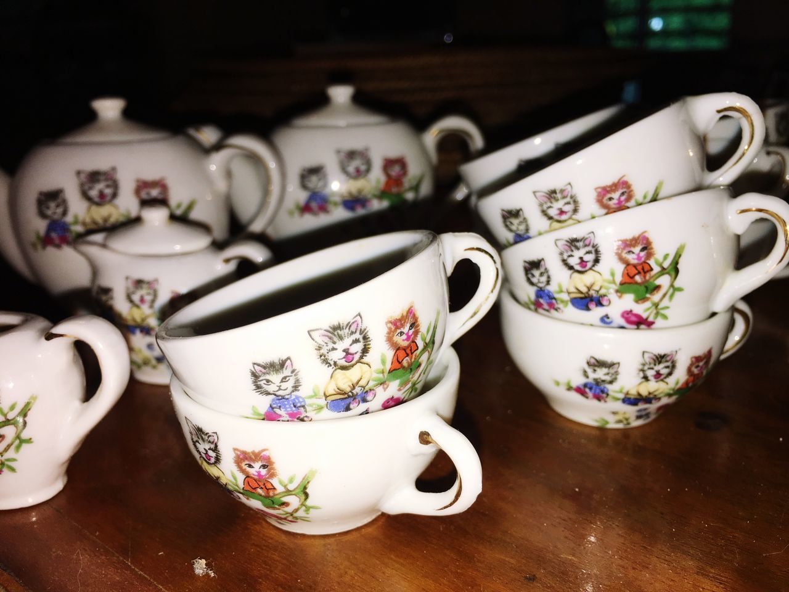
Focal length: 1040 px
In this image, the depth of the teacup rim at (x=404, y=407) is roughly 220 millimetres.
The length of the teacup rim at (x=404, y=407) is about 61 millimetres.
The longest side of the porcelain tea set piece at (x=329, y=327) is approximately 71 millimetres.
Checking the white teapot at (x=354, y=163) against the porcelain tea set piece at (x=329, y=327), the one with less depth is the porcelain tea set piece.
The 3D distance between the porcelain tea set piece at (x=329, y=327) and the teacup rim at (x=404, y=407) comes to 26 millimetres.
